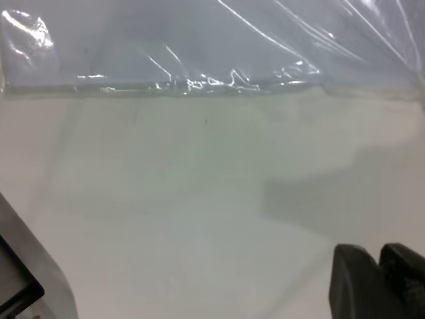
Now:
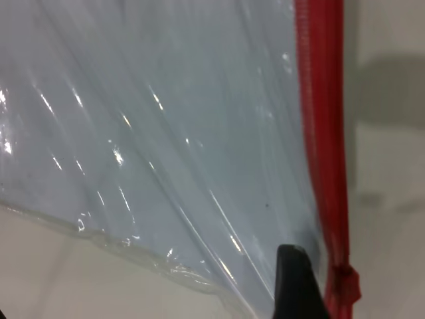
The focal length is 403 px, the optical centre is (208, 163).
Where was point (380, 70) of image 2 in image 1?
out of view
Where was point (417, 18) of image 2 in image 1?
out of view
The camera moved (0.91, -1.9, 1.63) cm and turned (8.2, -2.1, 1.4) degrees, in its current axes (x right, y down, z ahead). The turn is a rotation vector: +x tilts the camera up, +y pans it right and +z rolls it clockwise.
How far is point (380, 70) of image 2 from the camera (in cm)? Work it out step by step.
Same point in image 1: out of view, so can't triangulate
Depth ≈ 17.0 cm
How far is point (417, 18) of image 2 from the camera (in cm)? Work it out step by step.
Same point in image 1: out of view, so can't triangulate
Depth ≈ 16.4 cm
